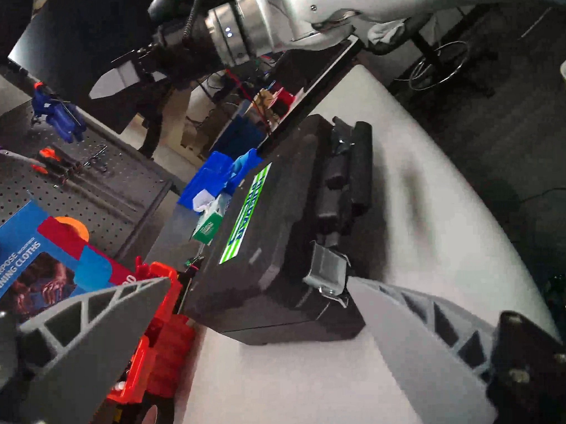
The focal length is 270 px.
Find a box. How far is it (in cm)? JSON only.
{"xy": [211, 217], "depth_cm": 73.8}
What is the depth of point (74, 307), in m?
0.073
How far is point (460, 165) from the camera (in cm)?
129.5
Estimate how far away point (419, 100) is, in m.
1.876
